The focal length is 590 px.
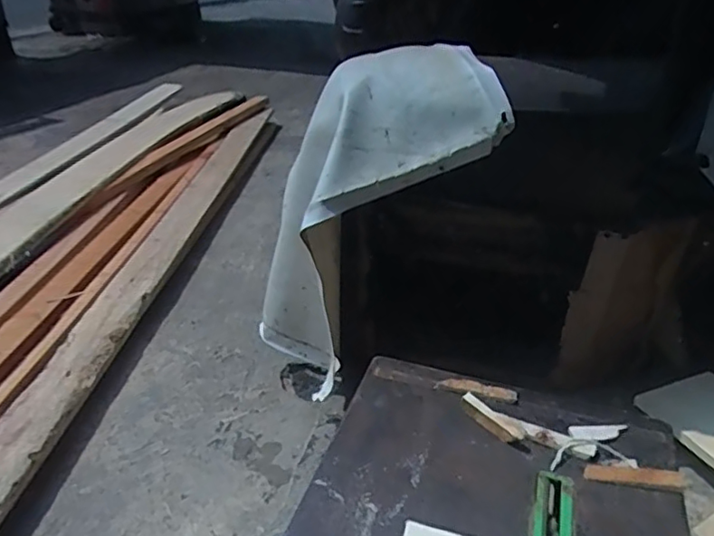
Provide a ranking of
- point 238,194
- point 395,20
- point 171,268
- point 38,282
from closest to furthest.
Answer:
point 395,20 < point 38,282 < point 171,268 < point 238,194

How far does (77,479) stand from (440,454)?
0.546m

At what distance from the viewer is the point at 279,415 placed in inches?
37.56

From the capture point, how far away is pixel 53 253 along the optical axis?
4.034 feet

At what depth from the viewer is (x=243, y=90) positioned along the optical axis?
90.84 inches

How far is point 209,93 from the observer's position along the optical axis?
2264 mm

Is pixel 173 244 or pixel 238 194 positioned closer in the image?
pixel 173 244

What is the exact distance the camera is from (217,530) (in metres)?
0.764

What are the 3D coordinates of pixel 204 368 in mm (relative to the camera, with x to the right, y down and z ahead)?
(-269, 177, 1029)

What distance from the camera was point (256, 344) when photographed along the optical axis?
1.080 meters

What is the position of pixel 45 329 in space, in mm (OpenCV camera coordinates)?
(-548, 107, 1030)

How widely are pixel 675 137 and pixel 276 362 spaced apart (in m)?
0.717

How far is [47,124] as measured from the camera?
205.8 cm

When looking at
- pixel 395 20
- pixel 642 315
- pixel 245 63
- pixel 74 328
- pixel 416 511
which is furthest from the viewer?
pixel 245 63

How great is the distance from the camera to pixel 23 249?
1.194 meters

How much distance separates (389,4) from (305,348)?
21.14 inches

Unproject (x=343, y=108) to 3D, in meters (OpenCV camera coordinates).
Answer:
(-0.017, -0.197, 0.724)

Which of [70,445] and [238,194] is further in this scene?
[238,194]

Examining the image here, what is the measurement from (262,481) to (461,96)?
1.926ft

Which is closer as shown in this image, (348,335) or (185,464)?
(185,464)

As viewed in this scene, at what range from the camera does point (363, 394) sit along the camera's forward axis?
2.126 ft

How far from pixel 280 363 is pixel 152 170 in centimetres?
80.8

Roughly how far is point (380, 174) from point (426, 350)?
0.421 metres
